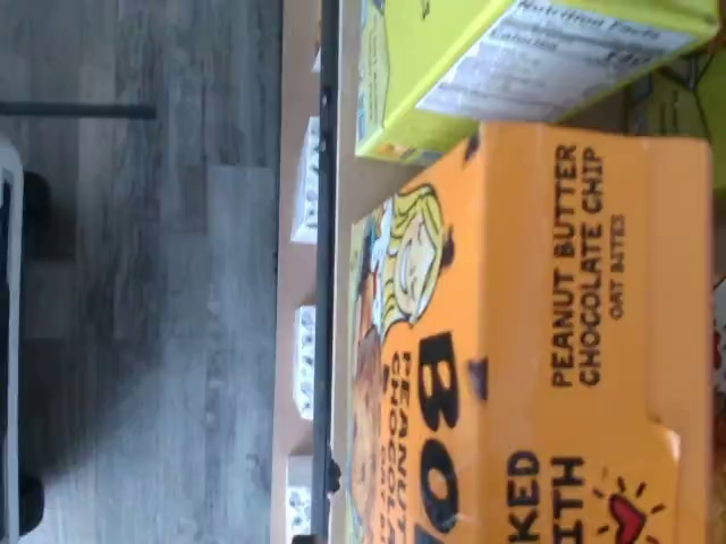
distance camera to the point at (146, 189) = 0.957m.
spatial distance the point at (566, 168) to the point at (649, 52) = 0.046m.
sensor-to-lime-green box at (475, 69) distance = 0.174m.
